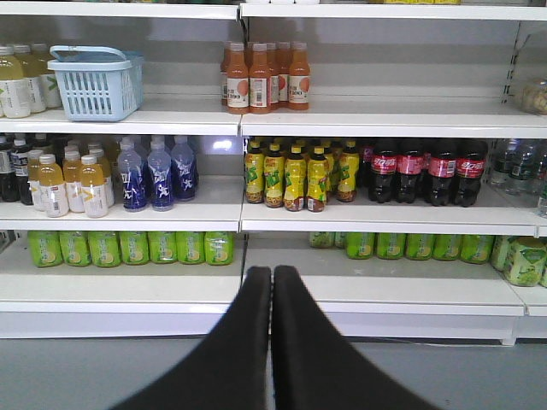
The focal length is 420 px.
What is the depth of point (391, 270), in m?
1.477
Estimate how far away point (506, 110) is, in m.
1.331
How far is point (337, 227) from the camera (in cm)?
127.7
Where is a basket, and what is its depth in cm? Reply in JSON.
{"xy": [99, 79], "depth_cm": 108.9}
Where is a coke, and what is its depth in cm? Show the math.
Position in the image: (385, 154)
Edge pixels: (372, 169), (394, 171)
Span in pixels = sqrt((394 - 372)^2 + (171 - 169)^2) = 22 px
Physical span: about 7.0 cm
Distance = focal length * physical span / span in pixels = 420 * 7.0 / 22 = 133.6 cm
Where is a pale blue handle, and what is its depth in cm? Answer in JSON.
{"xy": [80, 49], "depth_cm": 105.8}
